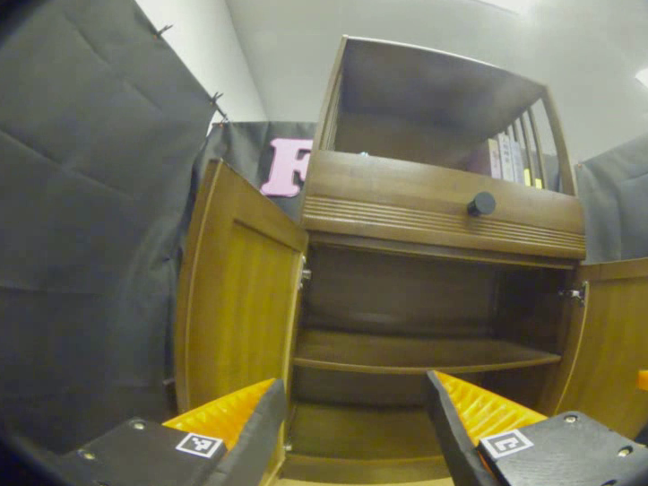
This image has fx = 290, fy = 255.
Which is closer: the black knob located at 482,203, the point at 148,374? Reply in plain English. Comparing the black knob located at 482,203 and the point at 148,374, the smaller distance from the camera belongs to the black knob located at 482,203.
Which is closer: the point at 307,221, the point at 306,387? Reply in plain English. Comparing the point at 307,221 and the point at 306,387, the smaller distance from the camera belongs to the point at 307,221.
Which is closer: the wooden shoe cabinet located at 442,214, the point at 380,139? Reply in plain English. Comparing the wooden shoe cabinet located at 442,214 and the point at 380,139, the smaller distance from the camera belongs to the wooden shoe cabinet located at 442,214.
Which is closer: the point at 448,213, the point at 489,290? Reply in plain English. Comparing the point at 448,213 and the point at 489,290, the smaller distance from the camera belongs to the point at 448,213.
